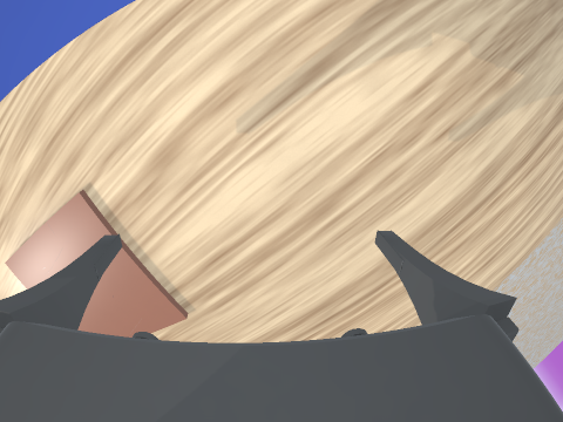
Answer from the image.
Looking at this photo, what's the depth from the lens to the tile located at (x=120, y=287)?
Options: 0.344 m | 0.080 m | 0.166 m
0.166 m

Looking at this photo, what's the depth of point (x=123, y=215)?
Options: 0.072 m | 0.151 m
0.151 m

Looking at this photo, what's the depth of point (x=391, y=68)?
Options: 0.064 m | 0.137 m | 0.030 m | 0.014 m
0.137 m

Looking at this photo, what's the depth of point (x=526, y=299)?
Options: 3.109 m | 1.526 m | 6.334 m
1.526 m

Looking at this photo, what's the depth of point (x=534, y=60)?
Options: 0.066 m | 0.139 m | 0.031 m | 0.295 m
0.139 m

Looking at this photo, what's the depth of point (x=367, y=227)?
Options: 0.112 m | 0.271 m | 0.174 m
0.174 m

